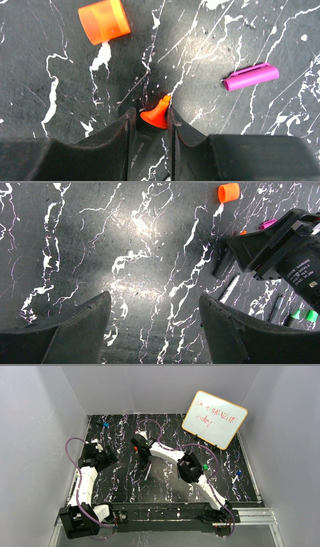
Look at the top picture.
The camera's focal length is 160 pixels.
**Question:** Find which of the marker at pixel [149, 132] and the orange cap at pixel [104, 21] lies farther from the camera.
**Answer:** marker

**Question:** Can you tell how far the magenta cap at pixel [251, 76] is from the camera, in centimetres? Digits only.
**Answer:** 13

